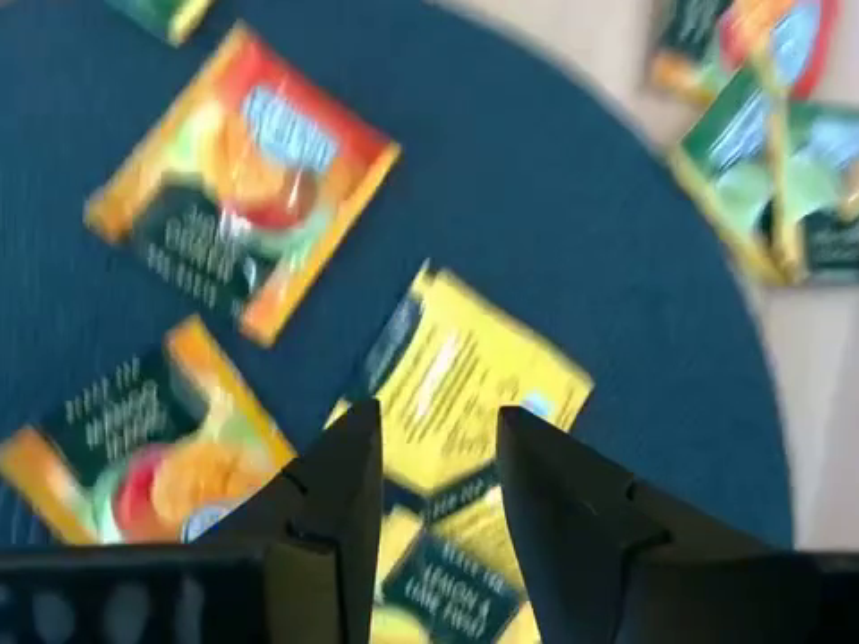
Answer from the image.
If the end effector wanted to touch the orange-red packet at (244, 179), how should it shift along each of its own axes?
left 5.7 cm / up 3.7 cm / forward 8.9 cm
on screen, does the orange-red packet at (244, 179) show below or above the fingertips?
above
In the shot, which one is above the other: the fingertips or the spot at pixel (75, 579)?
the fingertips
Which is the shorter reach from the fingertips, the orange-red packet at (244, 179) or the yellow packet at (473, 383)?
yellow packet
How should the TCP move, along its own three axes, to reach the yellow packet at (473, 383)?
right 1.6 cm / down 2.9 cm / forward 8.1 cm
